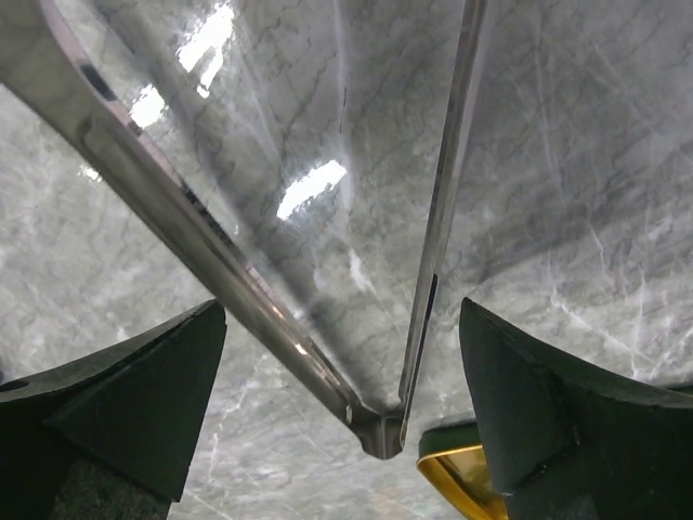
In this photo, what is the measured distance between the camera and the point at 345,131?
0.118 meters

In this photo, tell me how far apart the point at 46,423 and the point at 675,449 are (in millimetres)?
87

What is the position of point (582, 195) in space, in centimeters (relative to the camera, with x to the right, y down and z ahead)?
(6.8, -1.9, 12.6)

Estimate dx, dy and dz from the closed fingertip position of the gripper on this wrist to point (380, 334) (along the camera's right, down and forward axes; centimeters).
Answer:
(1.6, 1.4, 3.1)

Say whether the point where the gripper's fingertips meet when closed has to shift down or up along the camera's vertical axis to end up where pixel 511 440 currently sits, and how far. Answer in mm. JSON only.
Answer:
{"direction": "down", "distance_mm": 23}

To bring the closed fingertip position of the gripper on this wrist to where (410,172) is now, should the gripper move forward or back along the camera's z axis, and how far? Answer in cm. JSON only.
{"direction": "back", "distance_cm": 2.3}

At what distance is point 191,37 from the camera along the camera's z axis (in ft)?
0.343

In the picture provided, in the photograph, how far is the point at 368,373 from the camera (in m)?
0.201

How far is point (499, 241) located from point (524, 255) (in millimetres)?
11

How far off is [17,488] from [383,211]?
0.107 metres

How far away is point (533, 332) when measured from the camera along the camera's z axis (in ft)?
0.561

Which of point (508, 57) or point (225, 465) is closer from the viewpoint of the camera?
point (508, 57)

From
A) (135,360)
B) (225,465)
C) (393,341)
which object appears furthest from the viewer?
(225,465)

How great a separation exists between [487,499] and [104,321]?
26.1cm

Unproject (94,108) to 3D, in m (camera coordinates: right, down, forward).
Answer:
(-0.073, -0.042, 0.118)

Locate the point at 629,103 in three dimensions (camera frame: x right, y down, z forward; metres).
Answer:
(0.069, -0.039, 0.106)

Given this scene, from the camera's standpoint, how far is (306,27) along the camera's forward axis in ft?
0.331

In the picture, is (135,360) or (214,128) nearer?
(135,360)

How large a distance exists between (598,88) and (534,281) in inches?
2.72

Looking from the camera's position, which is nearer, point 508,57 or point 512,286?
point 508,57

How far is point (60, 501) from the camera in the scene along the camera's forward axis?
2.83 inches

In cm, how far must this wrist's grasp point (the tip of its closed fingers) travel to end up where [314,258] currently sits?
2.1

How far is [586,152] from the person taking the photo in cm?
11.7

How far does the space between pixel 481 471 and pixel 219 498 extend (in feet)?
0.732

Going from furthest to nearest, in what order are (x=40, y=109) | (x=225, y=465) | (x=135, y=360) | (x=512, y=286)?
(x=225, y=465)
(x=512, y=286)
(x=40, y=109)
(x=135, y=360)

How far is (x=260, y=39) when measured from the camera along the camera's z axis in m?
0.104

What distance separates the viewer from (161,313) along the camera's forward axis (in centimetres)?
18.4
